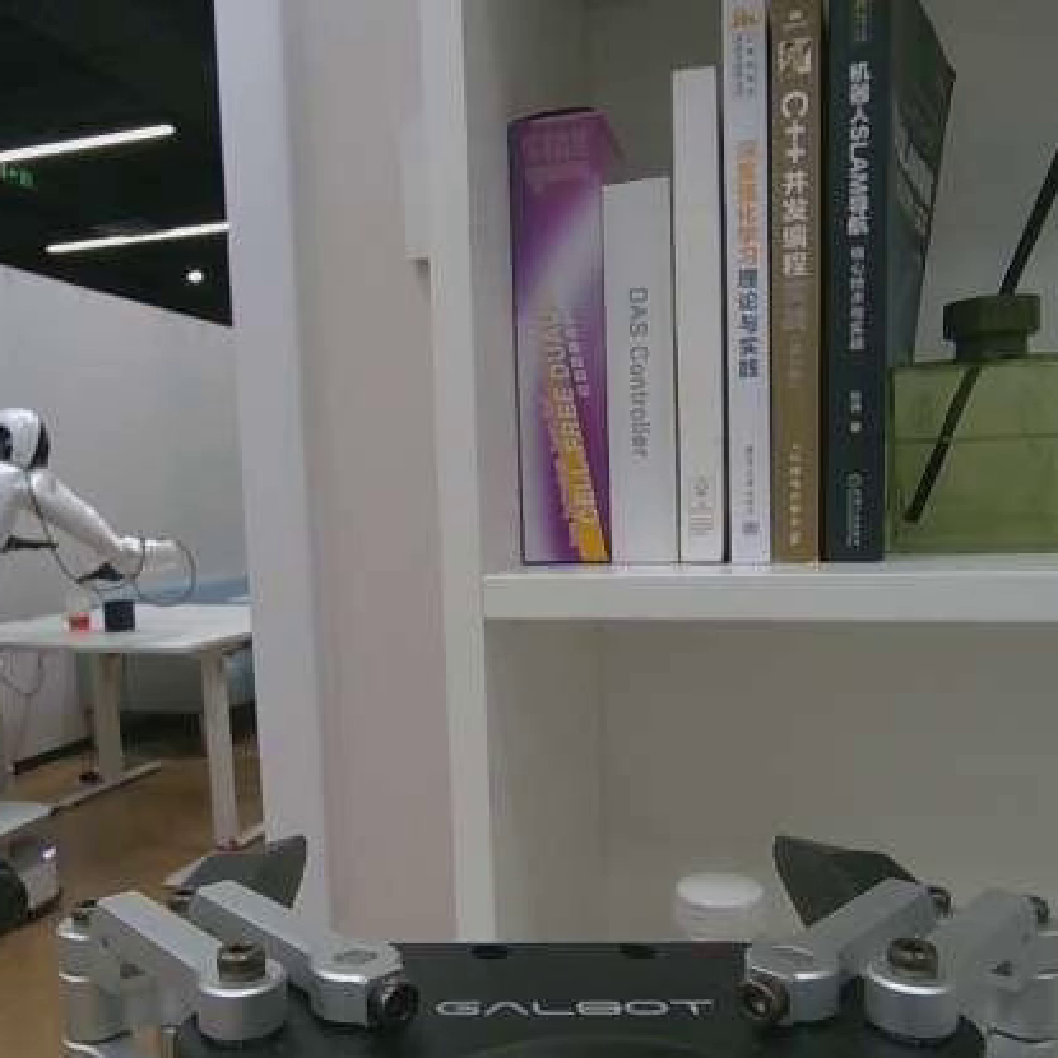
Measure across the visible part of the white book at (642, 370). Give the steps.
Real size ≈ 3.0 cm
Edges: (608, 372), (675, 370)
Size in the image = √((675 − 608)² + (372 − 370)²) = 67 px
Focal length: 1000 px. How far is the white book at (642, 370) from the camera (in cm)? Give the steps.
Distance from the camera = focal length × real size / size in the image = 1000 × 3.0 / 67 = 44.8 cm
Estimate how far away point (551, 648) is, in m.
0.534
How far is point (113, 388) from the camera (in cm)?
490.3
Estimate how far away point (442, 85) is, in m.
0.401
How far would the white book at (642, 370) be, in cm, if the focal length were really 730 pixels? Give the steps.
Distance from the camera = focal length × real size / size in the image = 730 × 3.0 / 67 = 32.7 cm
